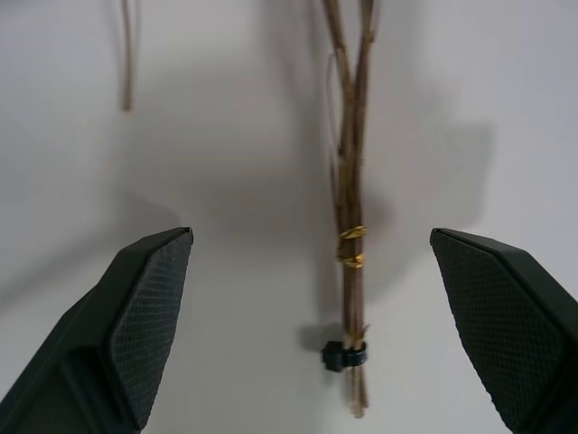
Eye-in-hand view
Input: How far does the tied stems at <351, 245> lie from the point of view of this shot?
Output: 109 mm.
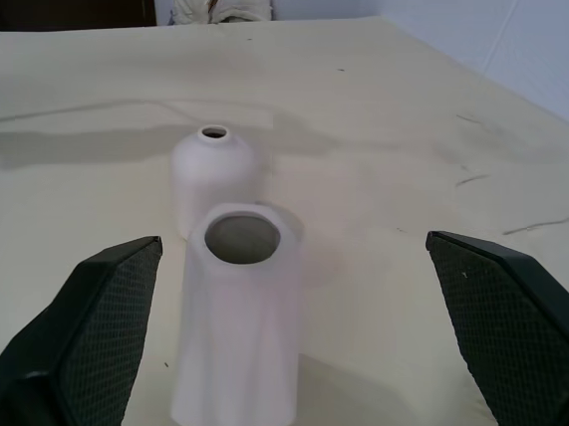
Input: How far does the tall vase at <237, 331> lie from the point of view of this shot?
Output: 169 mm.
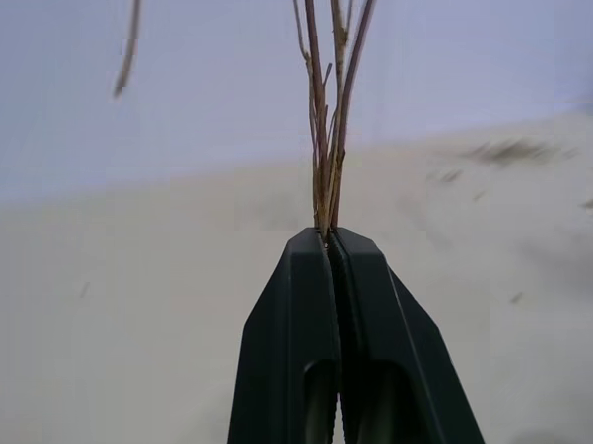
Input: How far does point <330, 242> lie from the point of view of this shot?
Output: 90 mm.
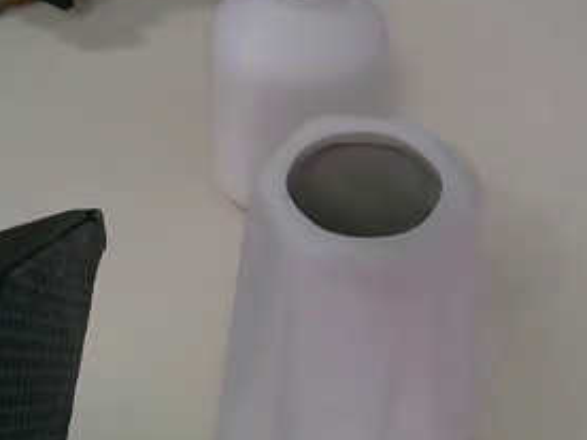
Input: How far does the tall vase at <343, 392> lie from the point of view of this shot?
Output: 178 mm.
